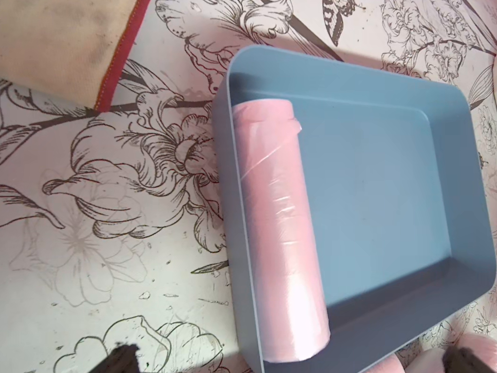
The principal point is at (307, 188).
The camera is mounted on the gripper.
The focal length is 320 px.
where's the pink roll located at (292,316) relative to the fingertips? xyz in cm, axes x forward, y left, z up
(6.6, 0.2, -1.1)
